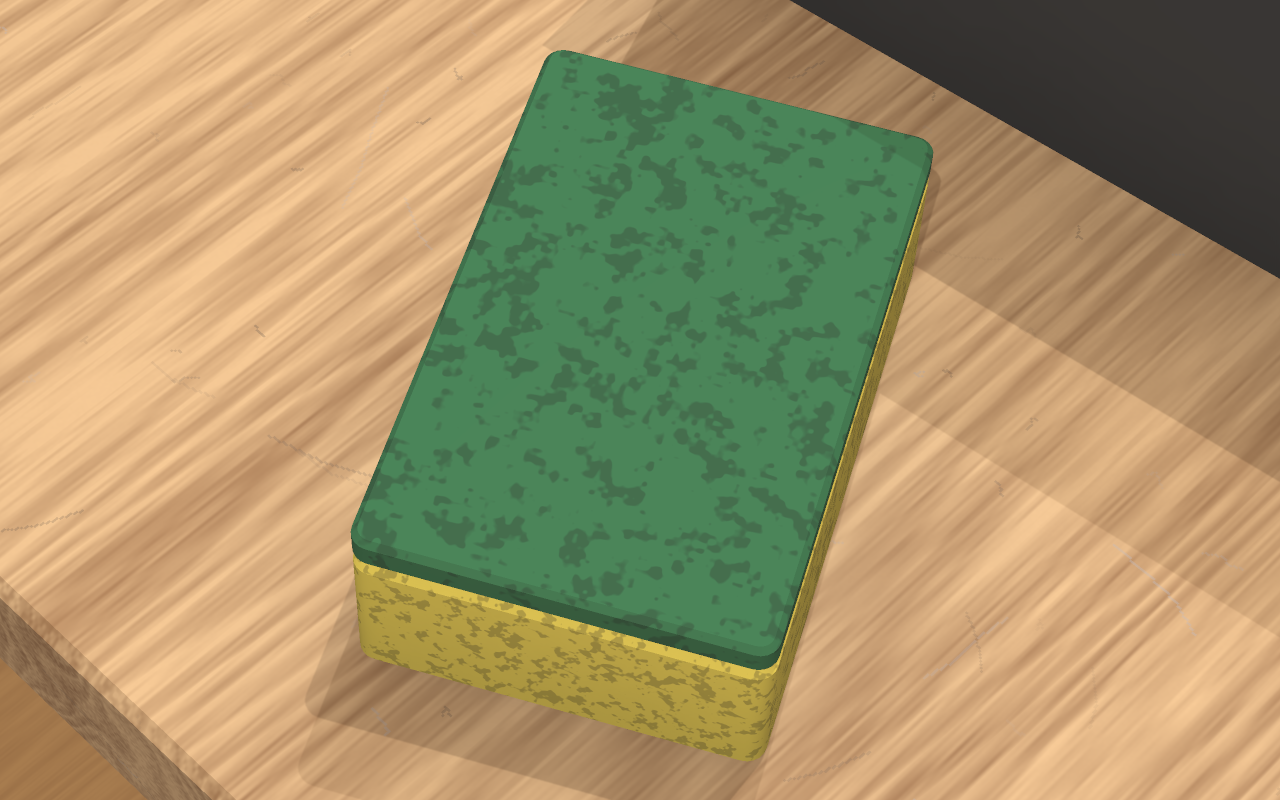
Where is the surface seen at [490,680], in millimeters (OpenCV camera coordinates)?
(-23, 43, 470)

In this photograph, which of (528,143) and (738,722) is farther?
(528,143)

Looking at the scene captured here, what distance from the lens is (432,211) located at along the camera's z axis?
527 millimetres

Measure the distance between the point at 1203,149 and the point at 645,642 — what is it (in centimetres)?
13.7

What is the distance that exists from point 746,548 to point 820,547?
24 mm

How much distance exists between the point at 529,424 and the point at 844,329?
51mm

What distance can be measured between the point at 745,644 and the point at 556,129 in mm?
98

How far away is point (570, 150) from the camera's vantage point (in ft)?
1.61

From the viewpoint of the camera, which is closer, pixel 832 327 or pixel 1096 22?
pixel 832 327

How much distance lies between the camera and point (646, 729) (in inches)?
18.44

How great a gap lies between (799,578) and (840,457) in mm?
24

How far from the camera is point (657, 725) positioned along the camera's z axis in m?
0.47

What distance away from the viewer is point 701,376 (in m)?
0.47

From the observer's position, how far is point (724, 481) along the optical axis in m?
0.46

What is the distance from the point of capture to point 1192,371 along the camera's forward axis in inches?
20.22

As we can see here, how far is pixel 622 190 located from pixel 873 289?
4.3 cm

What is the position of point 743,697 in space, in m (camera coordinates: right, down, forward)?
(0.015, 0.043, 0.452)

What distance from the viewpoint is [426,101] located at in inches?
21.30

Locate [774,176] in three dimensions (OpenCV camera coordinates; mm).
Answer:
(21, -35, 489)

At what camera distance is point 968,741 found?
1.552ft
